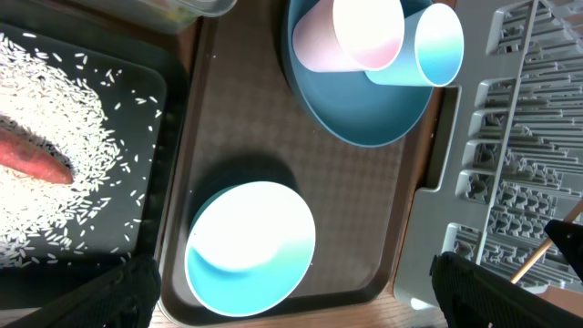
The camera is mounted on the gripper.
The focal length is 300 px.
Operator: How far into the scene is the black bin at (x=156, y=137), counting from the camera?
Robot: 246 mm
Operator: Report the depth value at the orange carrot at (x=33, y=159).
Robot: 192 mm
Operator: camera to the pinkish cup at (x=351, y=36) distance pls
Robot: 268 mm
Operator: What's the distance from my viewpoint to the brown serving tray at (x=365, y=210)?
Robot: 379 mm
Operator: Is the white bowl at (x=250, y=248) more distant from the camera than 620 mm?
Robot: no
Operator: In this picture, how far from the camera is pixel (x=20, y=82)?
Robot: 198 mm
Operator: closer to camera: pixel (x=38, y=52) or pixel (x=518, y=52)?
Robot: pixel (x=38, y=52)
